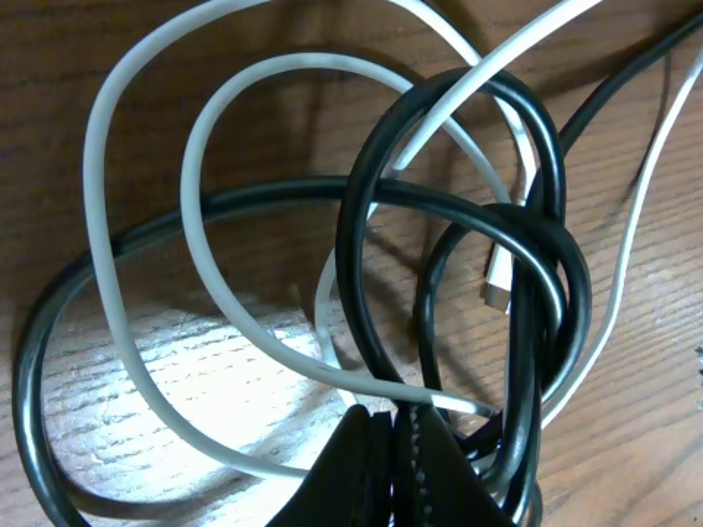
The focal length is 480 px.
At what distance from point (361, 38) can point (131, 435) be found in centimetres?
10.3

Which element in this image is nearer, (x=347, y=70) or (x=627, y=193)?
(x=347, y=70)

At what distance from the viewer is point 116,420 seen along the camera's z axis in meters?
0.11

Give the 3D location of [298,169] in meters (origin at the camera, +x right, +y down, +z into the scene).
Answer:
(-0.011, -0.021, 0.106)

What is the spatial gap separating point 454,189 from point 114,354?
8.8 cm

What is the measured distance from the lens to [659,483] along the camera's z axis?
0.21 meters

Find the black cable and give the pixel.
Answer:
(359,264)

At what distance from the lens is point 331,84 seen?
0.337 ft

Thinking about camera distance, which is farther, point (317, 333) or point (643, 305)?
point (643, 305)

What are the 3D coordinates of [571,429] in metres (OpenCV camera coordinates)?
(0.083, 0.062, 0.171)

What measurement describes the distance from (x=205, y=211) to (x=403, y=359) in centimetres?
7.0

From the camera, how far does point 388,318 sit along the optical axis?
127 mm

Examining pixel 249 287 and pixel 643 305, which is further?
pixel 643 305

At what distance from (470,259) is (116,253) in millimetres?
86

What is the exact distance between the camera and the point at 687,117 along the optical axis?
0.14 m

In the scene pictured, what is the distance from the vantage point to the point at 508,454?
0.09 metres

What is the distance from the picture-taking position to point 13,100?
8.6 centimetres

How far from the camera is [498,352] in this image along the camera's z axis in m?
0.15
